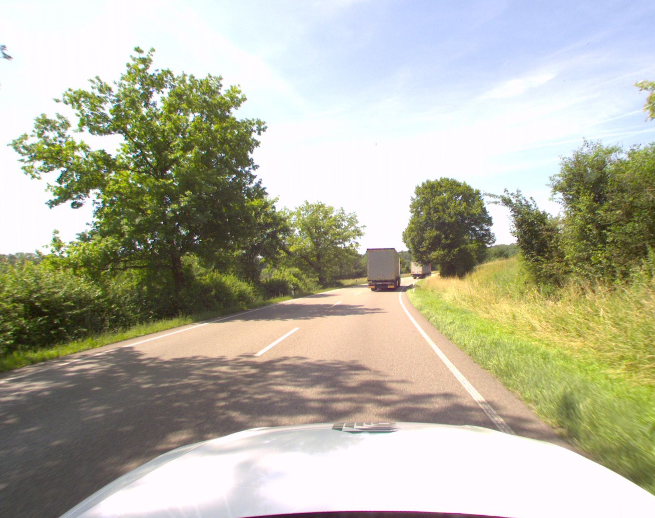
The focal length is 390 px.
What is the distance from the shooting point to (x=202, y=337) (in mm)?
10755

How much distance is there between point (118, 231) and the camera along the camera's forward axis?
1639 cm

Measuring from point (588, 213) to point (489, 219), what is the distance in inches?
1343

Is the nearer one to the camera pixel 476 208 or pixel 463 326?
pixel 463 326

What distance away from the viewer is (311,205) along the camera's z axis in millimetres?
52683

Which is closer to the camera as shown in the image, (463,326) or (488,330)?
(488,330)

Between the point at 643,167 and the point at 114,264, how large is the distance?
61.9ft

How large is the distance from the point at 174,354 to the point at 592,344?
313 inches

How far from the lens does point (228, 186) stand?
17.3 meters

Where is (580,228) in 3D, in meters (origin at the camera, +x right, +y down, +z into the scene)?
(7.55, -0.90, 11.01)

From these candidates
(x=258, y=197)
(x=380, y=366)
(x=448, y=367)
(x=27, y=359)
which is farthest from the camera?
(x=258, y=197)

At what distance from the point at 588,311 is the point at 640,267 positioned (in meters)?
2.07

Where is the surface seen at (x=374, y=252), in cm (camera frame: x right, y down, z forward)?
(439, -59, 3469)

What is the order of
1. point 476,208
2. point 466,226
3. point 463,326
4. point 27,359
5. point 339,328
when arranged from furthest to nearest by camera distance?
point 466,226, point 476,208, point 339,328, point 463,326, point 27,359

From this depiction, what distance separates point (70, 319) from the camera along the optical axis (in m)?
11.6

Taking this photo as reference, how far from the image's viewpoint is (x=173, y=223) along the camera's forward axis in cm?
1583

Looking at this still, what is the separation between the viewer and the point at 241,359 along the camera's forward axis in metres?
7.47

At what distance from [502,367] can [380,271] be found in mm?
28938

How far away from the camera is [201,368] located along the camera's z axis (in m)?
6.86

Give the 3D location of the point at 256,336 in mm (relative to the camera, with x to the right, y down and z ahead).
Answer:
(-1821, 2021, 10403)

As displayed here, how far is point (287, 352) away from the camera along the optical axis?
792 cm

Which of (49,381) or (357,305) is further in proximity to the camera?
(357,305)

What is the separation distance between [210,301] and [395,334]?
1282 cm
